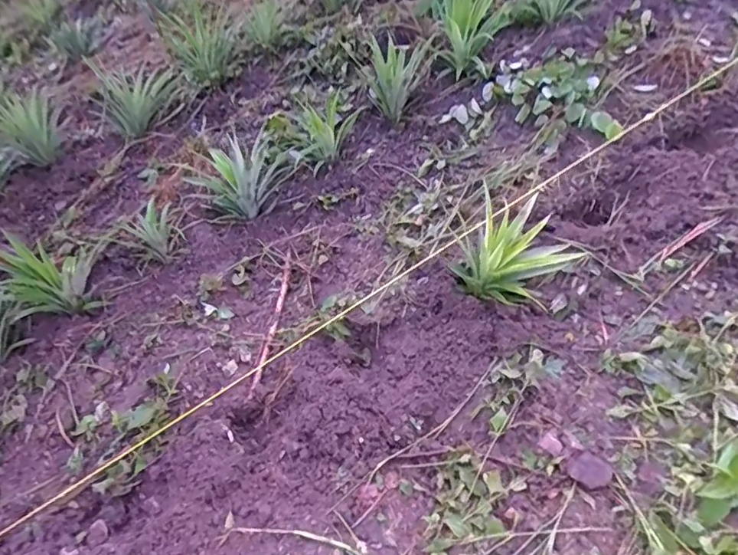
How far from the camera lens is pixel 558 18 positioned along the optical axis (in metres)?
1.98

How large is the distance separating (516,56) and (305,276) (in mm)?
1157

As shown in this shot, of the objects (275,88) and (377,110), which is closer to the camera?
(377,110)

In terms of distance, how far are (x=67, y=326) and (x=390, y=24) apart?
1747mm

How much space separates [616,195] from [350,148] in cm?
99.3

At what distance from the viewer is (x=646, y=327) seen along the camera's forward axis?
1.35 metres

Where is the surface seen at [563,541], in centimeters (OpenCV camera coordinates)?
(42.5, 57.8, 112.1)

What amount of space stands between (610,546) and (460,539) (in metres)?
0.32

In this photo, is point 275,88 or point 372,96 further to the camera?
point 275,88

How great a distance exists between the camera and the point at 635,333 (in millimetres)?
1353

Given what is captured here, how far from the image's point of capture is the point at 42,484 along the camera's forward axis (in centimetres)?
138.2

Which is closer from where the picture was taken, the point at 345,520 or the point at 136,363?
the point at 345,520

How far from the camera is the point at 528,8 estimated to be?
2101mm

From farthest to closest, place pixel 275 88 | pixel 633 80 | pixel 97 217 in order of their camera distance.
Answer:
pixel 275 88 > pixel 97 217 > pixel 633 80

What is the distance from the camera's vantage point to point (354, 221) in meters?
1.79

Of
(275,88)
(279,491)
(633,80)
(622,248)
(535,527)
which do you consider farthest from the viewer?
(275,88)

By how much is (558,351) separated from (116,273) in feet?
4.83

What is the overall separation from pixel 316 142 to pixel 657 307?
4.174 feet

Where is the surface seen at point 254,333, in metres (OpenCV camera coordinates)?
(-0.363, 0.176, 1.622)

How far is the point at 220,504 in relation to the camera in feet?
4.16

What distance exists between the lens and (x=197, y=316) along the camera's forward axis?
163.9cm

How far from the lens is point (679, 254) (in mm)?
1404

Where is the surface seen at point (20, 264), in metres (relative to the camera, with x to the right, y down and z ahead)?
(-1.113, -0.043, 1.633)
